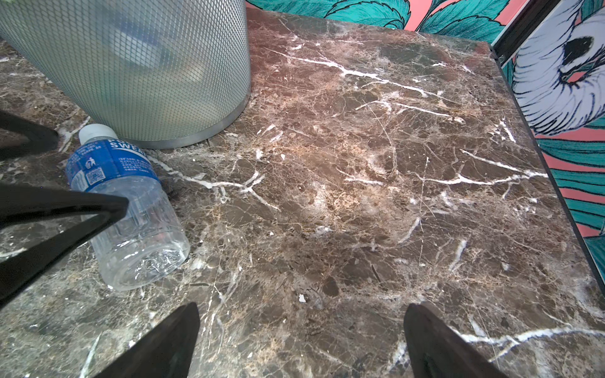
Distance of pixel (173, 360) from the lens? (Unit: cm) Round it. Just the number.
8
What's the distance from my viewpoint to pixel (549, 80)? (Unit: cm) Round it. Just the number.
37
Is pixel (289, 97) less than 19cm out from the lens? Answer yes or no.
No.
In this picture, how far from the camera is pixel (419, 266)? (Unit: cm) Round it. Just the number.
22
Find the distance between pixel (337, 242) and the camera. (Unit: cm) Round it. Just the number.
23
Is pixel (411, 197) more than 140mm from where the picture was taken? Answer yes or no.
Yes.
